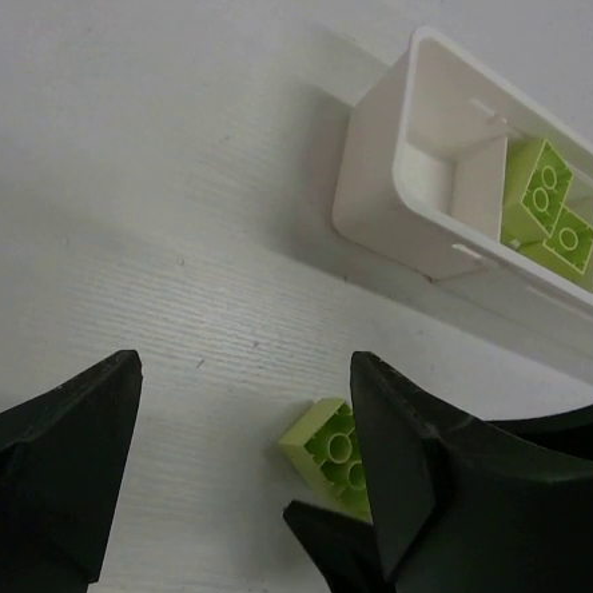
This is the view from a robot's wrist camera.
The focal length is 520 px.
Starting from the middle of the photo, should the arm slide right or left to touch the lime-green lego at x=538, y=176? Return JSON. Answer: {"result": "right"}
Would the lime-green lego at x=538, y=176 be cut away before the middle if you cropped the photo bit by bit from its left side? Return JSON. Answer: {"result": "no"}
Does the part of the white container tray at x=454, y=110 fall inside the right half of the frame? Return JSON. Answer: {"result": "yes"}
